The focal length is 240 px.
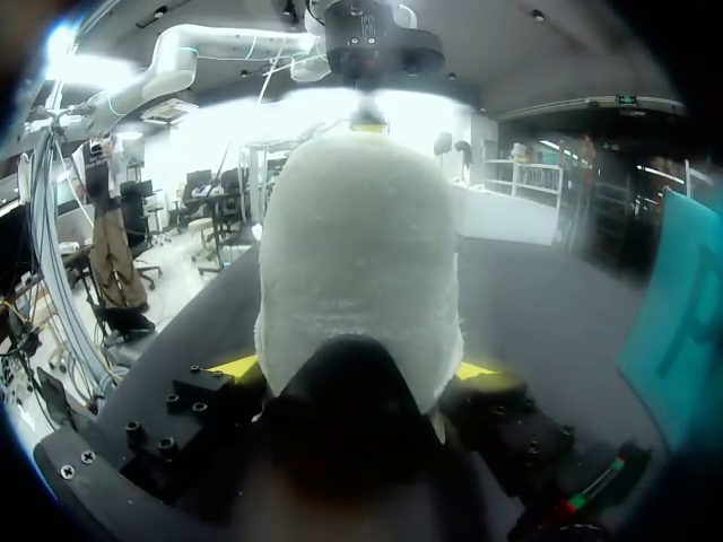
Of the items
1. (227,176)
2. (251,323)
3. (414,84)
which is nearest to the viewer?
(251,323)

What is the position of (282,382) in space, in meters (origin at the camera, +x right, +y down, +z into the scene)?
(-0.024, 0.037, 0.073)

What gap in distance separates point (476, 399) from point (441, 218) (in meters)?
0.06

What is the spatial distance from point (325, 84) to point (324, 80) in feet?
0.28

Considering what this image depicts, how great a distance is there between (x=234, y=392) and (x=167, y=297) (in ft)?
7.27

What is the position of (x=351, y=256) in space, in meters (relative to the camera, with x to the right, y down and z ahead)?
(-0.001, -0.005, 0.070)

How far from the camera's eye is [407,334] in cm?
7.1

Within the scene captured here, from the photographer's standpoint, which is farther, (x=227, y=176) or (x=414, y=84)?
(x=414, y=84)

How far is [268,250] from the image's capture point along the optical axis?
0.07m

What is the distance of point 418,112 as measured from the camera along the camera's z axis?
3.86m

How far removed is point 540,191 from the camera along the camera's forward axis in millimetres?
2680

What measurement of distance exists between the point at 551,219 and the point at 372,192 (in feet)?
2.06

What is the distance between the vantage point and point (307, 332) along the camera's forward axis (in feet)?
0.23

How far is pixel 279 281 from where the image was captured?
0.07 m

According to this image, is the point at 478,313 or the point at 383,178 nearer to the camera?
the point at 383,178

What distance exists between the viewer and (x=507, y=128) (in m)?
3.61

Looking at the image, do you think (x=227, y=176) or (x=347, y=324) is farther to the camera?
(x=227, y=176)

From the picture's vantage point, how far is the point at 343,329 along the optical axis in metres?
0.07

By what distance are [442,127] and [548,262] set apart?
4.96 meters

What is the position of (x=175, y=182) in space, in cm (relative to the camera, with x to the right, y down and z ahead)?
(-363.8, -186.3, 360.4)

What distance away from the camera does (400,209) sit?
2.74 inches

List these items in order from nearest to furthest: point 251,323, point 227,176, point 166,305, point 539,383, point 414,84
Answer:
point 539,383 < point 251,323 < point 166,305 < point 227,176 < point 414,84

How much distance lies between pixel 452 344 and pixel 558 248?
609 millimetres
